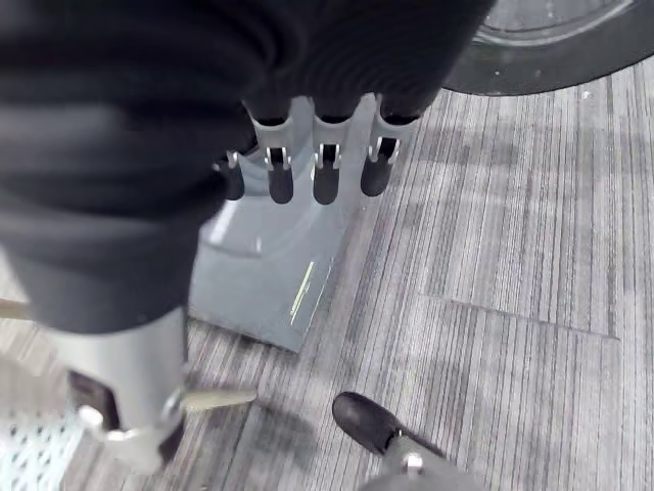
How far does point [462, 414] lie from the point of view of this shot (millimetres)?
490 mm.
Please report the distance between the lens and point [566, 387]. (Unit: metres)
0.469 m.
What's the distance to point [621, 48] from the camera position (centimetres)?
32.9 cm.
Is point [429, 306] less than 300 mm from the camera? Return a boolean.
False
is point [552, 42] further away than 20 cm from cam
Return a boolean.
True
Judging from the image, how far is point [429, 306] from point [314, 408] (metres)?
0.264 m.
